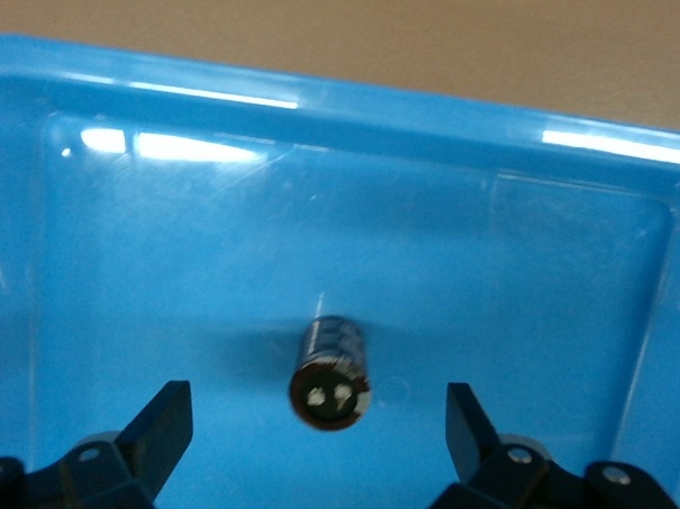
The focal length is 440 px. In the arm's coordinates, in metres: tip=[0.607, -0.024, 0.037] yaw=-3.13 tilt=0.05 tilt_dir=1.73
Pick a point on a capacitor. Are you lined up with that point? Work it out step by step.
Capacitor: pixel (331, 371)
Spot straight below the gripper: (319, 408)
Gap right in the image ~ 0.005 m
Gap up in the image ~ 0.017 m
Image right, in the arm's axes = (cos(yaw), sin(yaw)) = (cos(-3.13), sin(-3.13)) = (-1.000, -0.012)
Image up, in the arm's axes = (-sin(yaw), cos(yaw)) = (0.012, -1.000)
Move = gap right * image right + gap up * image up = 0.005 * (-1.000, -0.012) + 0.017 * (0.012, -1.000) = (-0.005, -0.017) m
New position = tip + move = (0.607, -0.024) + (-0.005, -0.017) = (0.602, -0.041) m
Length of the move = sqrt((-0.005)**2 + (-0.017)**2) = 0.018 m
Lined up (within 0.02 m)? 0.018 < 0.02, so yes
